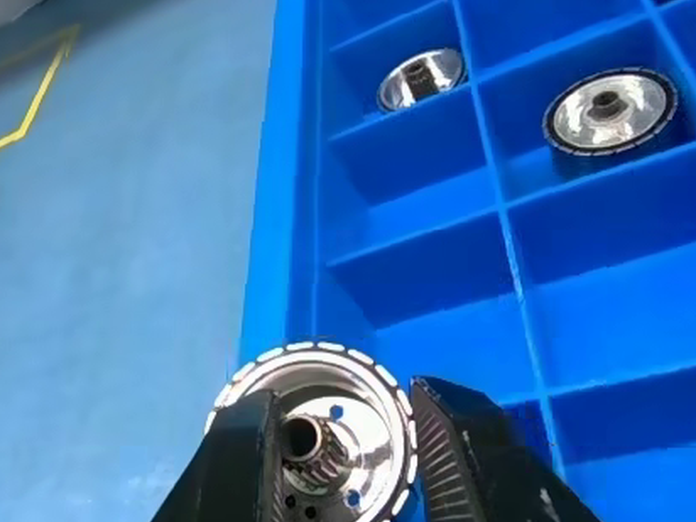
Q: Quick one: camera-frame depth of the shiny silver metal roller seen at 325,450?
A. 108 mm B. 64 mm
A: A.
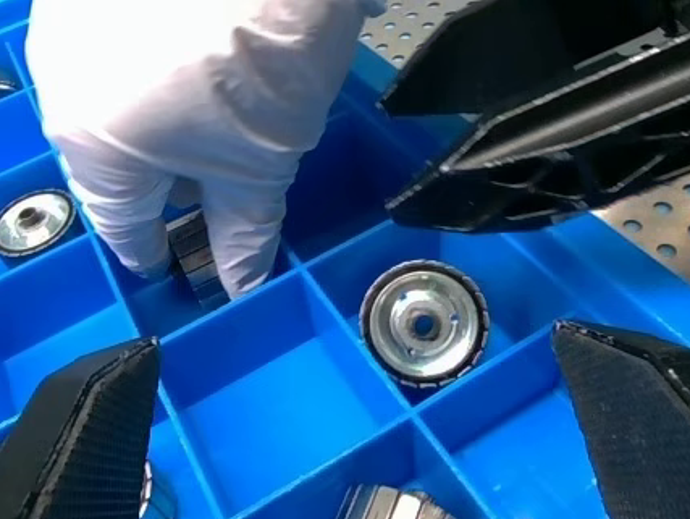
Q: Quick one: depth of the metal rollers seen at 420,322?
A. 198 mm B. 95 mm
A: A.
